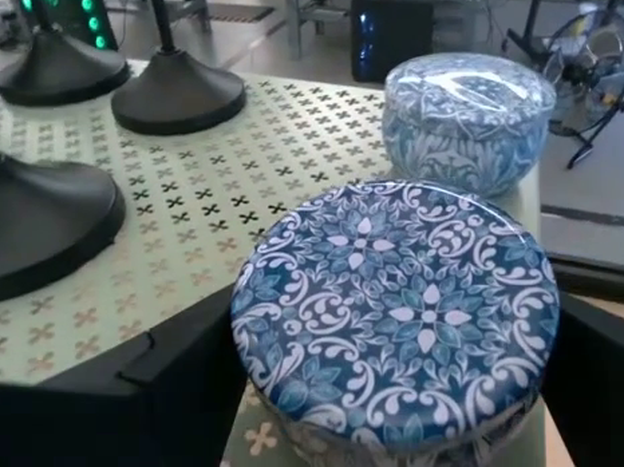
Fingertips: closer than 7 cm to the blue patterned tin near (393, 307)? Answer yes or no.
Yes.
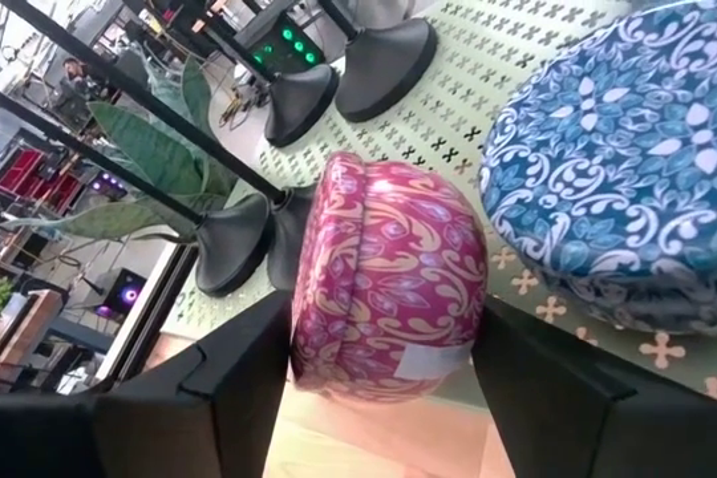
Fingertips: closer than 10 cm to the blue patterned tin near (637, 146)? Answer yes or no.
Yes.
